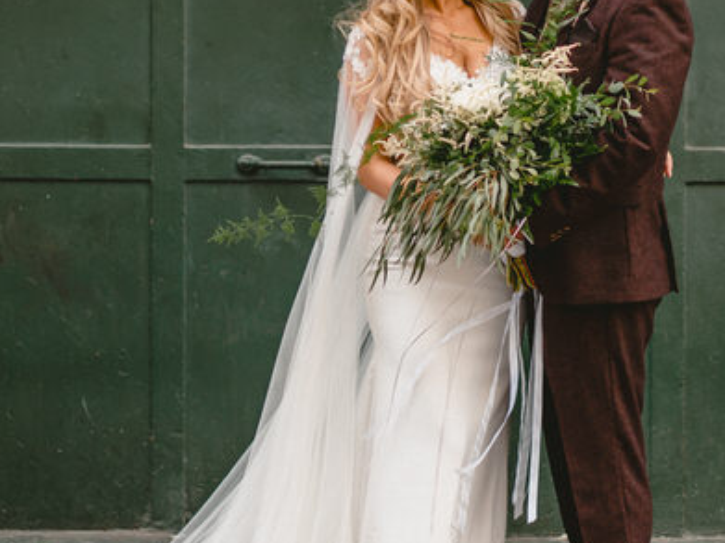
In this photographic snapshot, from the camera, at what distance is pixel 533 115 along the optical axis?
15.4 ft

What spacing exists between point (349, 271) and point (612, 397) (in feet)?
2.66

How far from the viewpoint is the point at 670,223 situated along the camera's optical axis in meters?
6.05

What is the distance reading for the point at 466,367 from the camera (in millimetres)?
5158

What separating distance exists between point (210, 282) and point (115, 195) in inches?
16.3

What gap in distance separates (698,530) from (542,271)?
4.93 feet

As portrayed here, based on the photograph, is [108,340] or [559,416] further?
[108,340]

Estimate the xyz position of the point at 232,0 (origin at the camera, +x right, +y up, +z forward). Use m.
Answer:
(-0.42, 0.87, 6.04)

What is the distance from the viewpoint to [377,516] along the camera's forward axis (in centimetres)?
511

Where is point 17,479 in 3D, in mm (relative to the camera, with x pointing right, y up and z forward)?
(-1118, -671, 6213)

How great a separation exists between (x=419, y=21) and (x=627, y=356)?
1048 mm

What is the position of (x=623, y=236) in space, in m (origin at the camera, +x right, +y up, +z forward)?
(0.68, 0.09, 4.91)

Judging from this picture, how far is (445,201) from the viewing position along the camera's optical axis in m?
4.74

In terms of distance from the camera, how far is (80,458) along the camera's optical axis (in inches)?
244

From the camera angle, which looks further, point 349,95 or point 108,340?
point 108,340

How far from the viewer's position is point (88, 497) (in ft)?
20.4

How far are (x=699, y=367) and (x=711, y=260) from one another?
1.13 feet

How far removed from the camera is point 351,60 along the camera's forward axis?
199 inches

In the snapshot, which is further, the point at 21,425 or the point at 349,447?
the point at 21,425

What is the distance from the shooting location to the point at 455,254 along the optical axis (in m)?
5.11

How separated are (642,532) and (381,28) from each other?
1498mm
